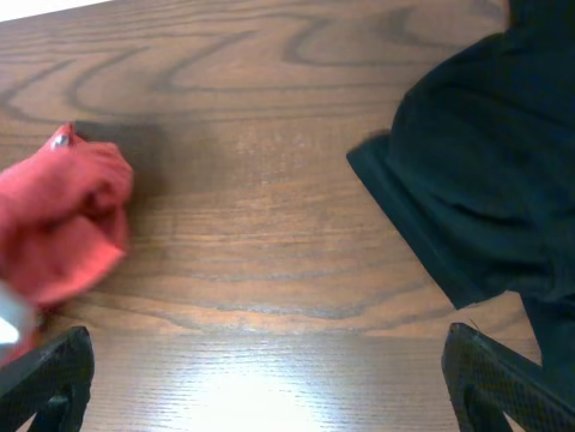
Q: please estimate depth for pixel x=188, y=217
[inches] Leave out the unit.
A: 14.4
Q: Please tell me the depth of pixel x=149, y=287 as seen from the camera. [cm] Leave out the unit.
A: 36.2
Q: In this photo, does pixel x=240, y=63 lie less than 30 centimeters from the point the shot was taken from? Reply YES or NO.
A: NO
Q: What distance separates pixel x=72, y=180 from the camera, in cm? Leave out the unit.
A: 26.6
